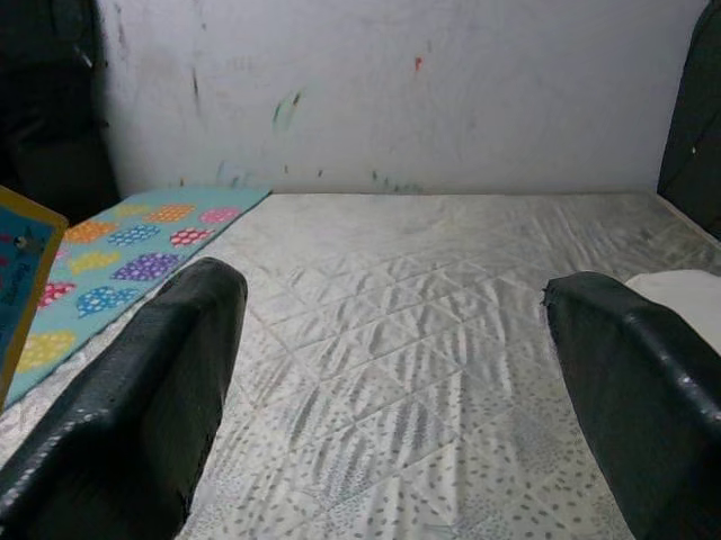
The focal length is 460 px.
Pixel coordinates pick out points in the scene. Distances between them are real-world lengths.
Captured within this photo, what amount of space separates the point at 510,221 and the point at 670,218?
0.386 metres

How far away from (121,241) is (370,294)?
0.760 m

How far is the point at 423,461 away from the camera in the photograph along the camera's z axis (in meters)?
0.551

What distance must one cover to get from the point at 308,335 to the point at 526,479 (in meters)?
0.415

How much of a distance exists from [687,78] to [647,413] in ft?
4.728

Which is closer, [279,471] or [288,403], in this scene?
[279,471]

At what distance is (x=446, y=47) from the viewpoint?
1303mm

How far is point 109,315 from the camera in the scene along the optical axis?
91.2 centimetres

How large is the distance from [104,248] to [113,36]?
75.5 cm

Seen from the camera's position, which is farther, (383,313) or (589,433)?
(383,313)

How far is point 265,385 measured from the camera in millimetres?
694

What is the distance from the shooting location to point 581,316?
0.089 meters

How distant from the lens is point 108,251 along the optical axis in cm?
119.3

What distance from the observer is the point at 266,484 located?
1.758 ft

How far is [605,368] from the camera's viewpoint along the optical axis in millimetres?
81

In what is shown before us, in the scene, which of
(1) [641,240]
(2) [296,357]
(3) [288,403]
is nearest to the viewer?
(3) [288,403]

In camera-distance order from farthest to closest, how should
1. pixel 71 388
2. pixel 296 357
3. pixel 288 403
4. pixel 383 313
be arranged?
pixel 383 313 → pixel 296 357 → pixel 288 403 → pixel 71 388

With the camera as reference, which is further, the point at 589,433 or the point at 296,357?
the point at 296,357

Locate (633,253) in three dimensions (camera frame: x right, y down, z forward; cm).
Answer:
(59.8, -2.2, 100.1)

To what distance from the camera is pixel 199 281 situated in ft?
0.272

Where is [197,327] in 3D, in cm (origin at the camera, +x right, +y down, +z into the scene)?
(-2.6, 1.0, 7.2)

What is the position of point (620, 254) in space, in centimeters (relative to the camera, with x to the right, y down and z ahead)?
(56.8, -2.0, 100.0)

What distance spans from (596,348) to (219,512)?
0.536 m
